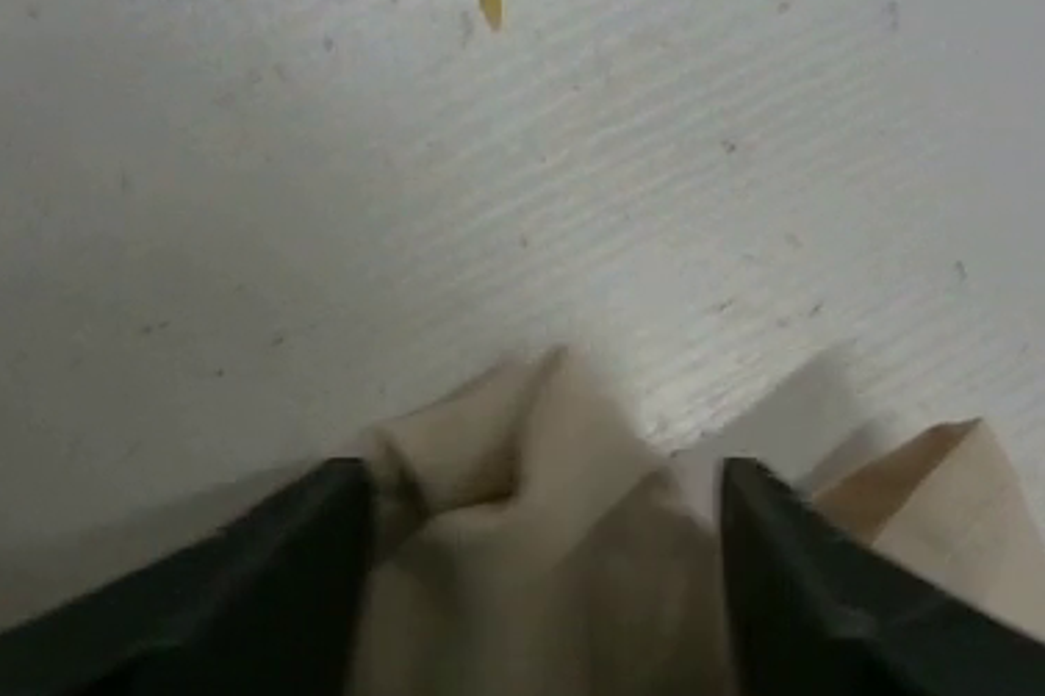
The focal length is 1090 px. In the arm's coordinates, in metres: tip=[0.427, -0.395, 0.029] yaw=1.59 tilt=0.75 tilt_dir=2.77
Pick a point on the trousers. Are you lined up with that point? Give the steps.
Trousers: pixel (536, 655)
Going straight down, the gripper lands at: (538, 467)
Gap right in the picture ≈ -0.003 m
Gap up in the picture ≈ -0.025 m
Picture right, in the arm's axes = (cos(yaw), sin(yaw)) = (cos(1.59), sin(1.59)) = (-0.019, 1.000)
Picture up, in the arm's axes = (-sin(yaw), cos(yaw)) = (-1.000, -0.019)
Move = gap right × picture right + gap up × picture up = -0.003 × (-0.019, 1.000) + (-0.025) × (-1.000, -0.019) = (0.025, -0.003) m
New position = tip + move = (0.427, -0.395) + (0.025, -0.003) = (0.452, -0.398) m
Distance to move = √(0.025² + (-0.003)²) = 0.025 m
Lined up (within 0.02 m)? 0.025 ≥ 0.02, so no
